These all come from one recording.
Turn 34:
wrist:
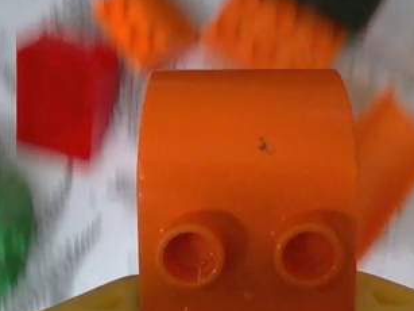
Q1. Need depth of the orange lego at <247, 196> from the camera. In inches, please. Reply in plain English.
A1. In this image, the depth of the orange lego at <247, 196> is roughly 2.8 inches.

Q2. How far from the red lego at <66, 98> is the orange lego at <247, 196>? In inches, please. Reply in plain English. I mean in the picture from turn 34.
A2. distance from the orange lego at <247, 196> to the red lego at <66, 98> is roughly 5.6 inches

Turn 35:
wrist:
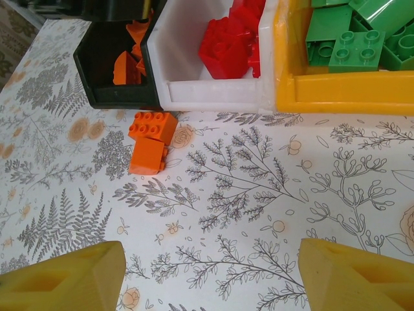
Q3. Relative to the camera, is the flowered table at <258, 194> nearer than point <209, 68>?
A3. yes

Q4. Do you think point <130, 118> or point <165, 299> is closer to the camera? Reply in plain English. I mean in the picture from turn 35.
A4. Measured from the camera, the closer of point <130, 118> and point <165, 299> is point <165, 299>.

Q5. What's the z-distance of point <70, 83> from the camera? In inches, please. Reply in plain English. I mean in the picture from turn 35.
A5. The distance between the lens and point <70, 83> is 17.4 inches.

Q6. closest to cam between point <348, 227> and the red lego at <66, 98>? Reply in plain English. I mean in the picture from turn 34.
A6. Measured from the camera, the closer of point <348, 227> and the red lego at <66, 98> is point <348, 227>.

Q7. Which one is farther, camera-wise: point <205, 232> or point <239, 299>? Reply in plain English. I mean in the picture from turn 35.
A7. Of point <205, 232> and point <239, 299>, the more remote from the camera is point <205, 232>.

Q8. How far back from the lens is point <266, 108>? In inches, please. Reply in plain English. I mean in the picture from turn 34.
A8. Point <266, 108> sits 2.9 inches from the camera.

